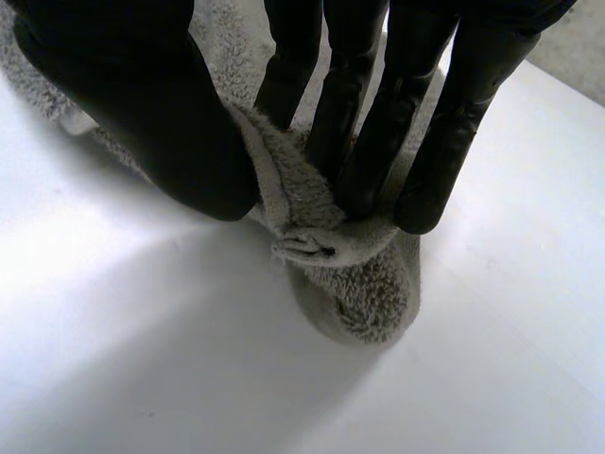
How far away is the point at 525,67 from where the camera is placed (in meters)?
0.538

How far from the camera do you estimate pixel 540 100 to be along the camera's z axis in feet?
1.555

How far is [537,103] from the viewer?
0.467m

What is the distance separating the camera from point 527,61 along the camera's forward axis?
57.5 cm

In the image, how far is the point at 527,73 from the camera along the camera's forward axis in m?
0.526

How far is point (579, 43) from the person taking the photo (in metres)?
0.527

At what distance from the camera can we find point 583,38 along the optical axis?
0.523m
